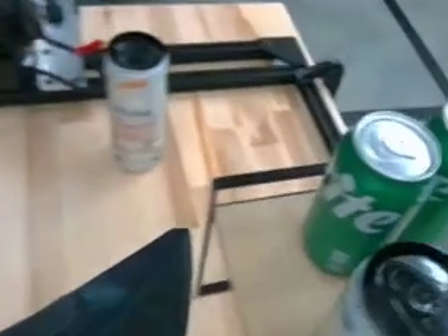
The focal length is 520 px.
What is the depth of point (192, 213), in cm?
56.5
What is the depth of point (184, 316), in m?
0.10
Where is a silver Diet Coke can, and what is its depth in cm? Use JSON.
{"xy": [136, 56], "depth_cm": 47.7}
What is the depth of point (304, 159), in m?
0.65
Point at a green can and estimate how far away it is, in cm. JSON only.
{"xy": [387, 159], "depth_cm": 30.4}
